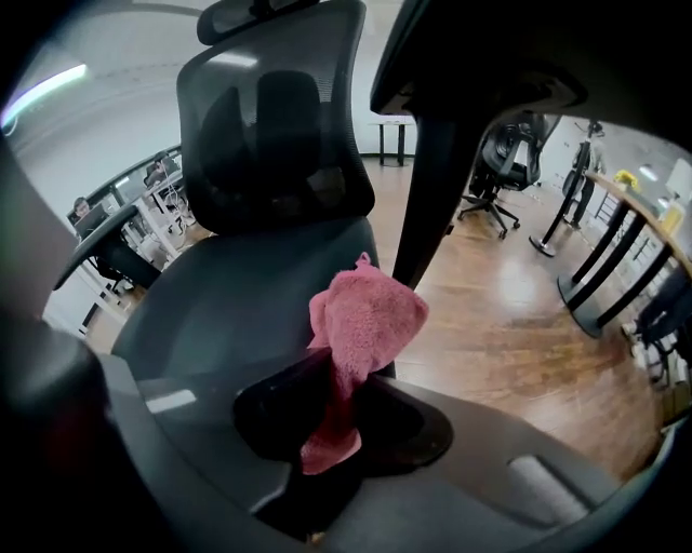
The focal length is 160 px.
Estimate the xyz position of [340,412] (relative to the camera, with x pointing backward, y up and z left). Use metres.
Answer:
(-0.092, -0.094, 0.005)

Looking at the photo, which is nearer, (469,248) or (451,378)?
(451,378)

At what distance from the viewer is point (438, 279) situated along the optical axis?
76.5 cm

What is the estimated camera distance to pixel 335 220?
1.001ft

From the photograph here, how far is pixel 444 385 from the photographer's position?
1.499 ft

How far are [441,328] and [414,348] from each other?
0.15m

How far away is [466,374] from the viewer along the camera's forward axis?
463mm

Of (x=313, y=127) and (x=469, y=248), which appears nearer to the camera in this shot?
(x=313, y=127)

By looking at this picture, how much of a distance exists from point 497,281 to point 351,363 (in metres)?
1.01

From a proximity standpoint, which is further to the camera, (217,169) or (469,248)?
(469,248)

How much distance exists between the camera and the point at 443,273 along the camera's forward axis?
0.78 m

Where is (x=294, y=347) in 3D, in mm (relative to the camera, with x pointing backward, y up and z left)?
(-133, -64, 46)

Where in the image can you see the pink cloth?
(366,317)

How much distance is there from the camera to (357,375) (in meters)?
0.10

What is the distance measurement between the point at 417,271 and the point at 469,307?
0.69m

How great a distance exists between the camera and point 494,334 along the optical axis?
0.53 meters

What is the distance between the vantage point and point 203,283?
8.92 inches

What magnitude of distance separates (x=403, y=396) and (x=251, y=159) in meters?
0.41
